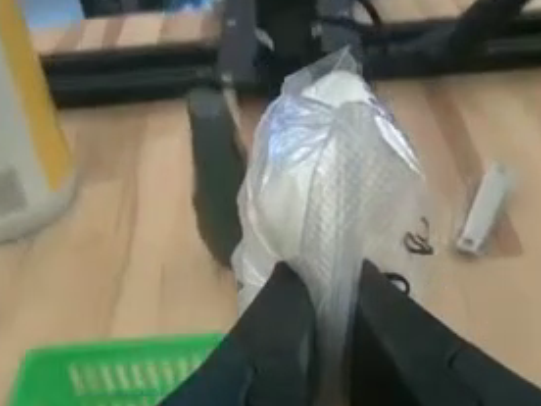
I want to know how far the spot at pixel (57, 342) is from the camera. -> Maybe 0.363 metres.
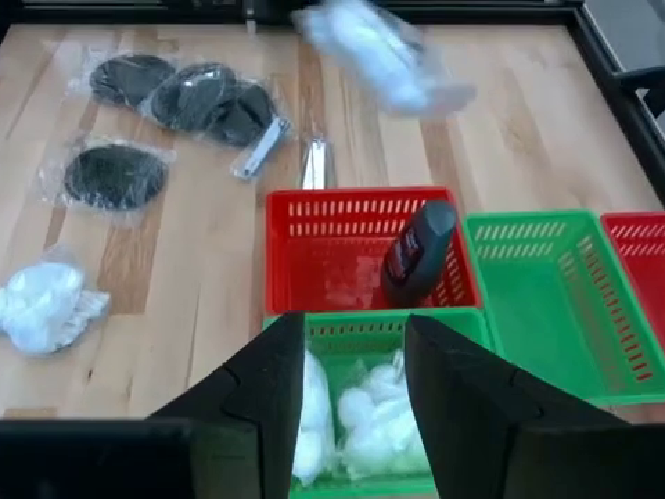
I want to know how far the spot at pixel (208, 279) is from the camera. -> Maybe 0.381 metres.
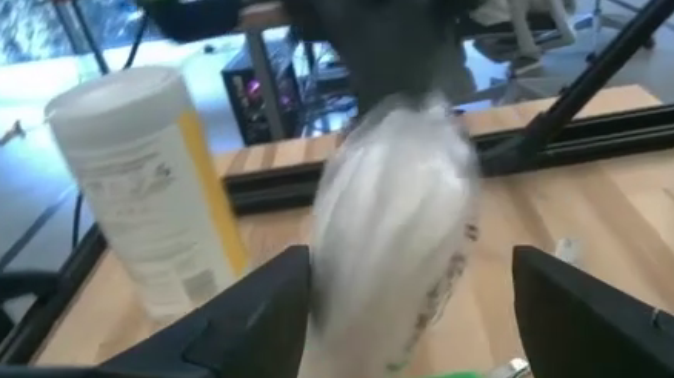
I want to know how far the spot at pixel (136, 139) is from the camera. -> Maybe 0.378 metres.
